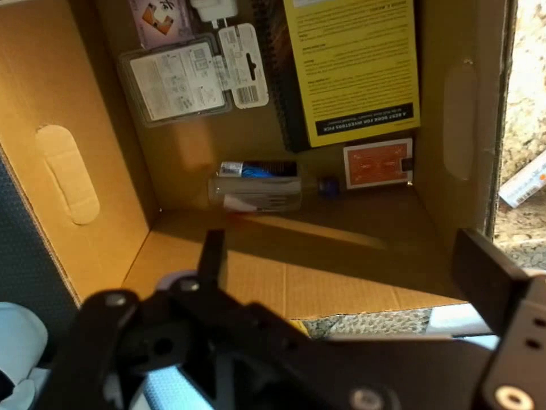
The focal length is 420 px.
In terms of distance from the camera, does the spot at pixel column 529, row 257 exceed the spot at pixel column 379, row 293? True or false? true
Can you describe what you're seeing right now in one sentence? My black gripper is over an open box that holds a yellow-covered book, a red-backed card pack, a clear bottle-like item and some packaging, with a speckled countertop visible outside it.
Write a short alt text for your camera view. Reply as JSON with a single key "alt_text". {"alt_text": "View past a black gripper into an open box holding a yellow book, a deck of cards, a clear bottle and packaged items"}
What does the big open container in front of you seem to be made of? Brown corrugated cardboard
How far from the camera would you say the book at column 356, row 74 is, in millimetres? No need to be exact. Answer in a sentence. The book at column 356, row 74 lies at roughly 498 millimeters from the camera.
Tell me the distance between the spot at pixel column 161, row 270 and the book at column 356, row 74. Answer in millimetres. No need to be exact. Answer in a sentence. As the crow flies, the spot at pixel column 161, row 270 to the book at column 356, row 74 is 330 millimeters.
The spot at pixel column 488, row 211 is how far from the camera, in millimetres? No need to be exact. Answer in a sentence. Seen from the camera, the spot at pixel column 488, row 211 lies at a depth of 355 millimeters.
